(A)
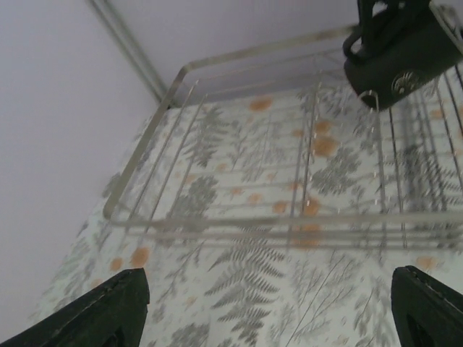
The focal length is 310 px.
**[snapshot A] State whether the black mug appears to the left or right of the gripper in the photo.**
Right

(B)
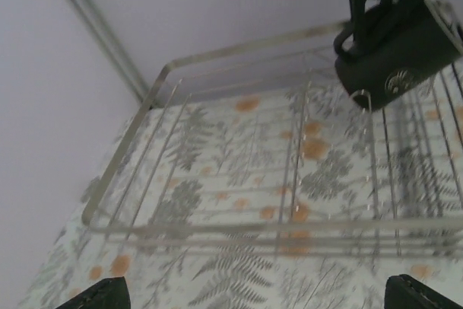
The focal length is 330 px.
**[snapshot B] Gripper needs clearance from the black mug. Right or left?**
Left

